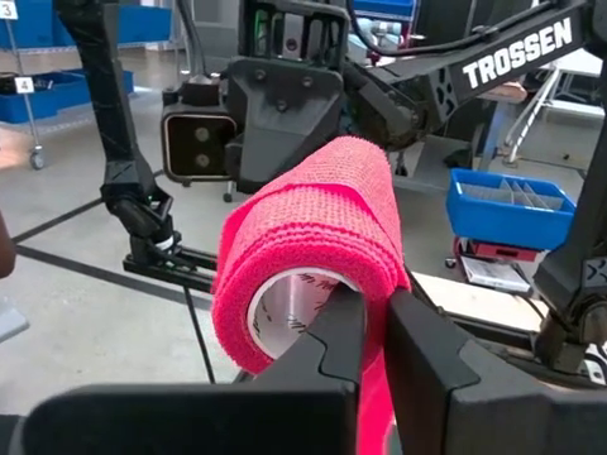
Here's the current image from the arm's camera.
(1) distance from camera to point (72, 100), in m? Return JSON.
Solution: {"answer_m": 3.38}
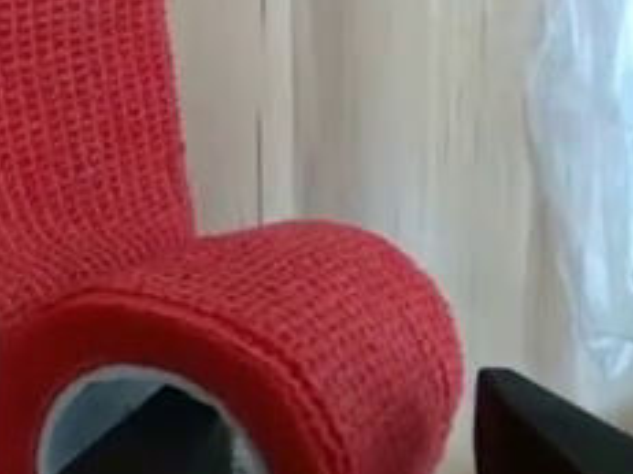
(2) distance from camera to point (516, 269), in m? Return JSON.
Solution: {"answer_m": 0.24}
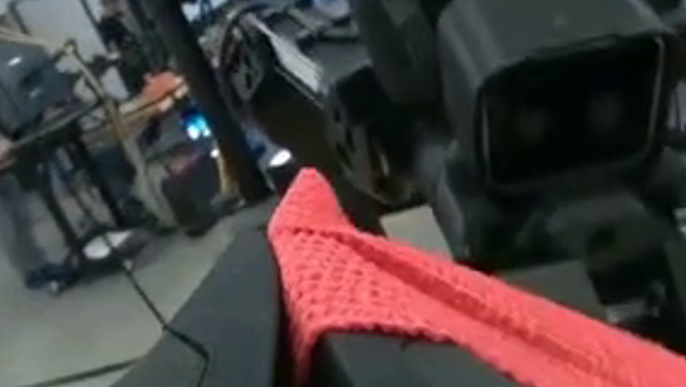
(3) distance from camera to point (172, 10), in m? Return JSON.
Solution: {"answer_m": 1.16}
